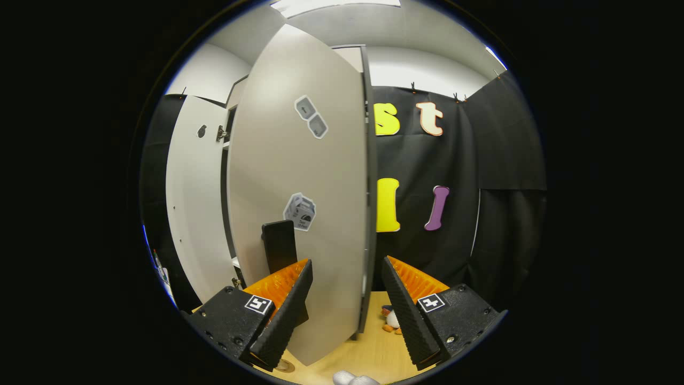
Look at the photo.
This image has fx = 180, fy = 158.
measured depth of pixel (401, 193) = 86.0 centimetres
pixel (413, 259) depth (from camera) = 93.5 centimetres
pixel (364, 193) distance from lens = 31.9 centimetres
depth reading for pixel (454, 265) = 95.9 centimetres
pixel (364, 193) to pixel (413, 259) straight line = 87.1 centimetres
